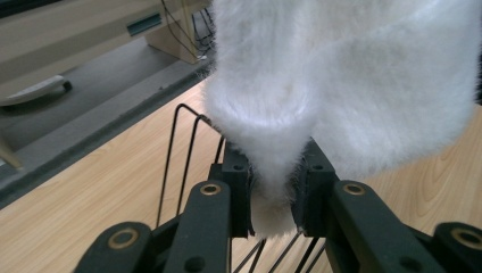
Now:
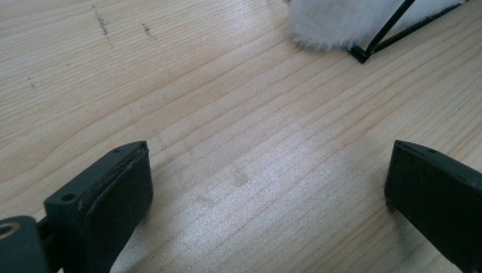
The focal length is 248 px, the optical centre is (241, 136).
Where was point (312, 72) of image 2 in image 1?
out of view
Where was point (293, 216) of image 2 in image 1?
out of view
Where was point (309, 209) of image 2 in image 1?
out of view
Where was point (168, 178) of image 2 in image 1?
out of view
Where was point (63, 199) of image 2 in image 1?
on the gripper
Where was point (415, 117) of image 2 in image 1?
out of view
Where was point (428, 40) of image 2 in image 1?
out of view
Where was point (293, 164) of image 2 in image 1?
out of view
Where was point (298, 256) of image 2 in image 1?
out of view
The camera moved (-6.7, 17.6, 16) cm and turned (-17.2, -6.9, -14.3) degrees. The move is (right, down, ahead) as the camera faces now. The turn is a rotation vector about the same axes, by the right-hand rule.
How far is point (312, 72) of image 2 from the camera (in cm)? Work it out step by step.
Match in image 1: out of view, so can't triangulate
Depth by eye ≈ 12.6 cm
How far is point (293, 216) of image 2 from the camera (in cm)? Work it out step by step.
Match in image 1: out of view, so can't triangulate
Depth by eye ≈ 9.6 cm
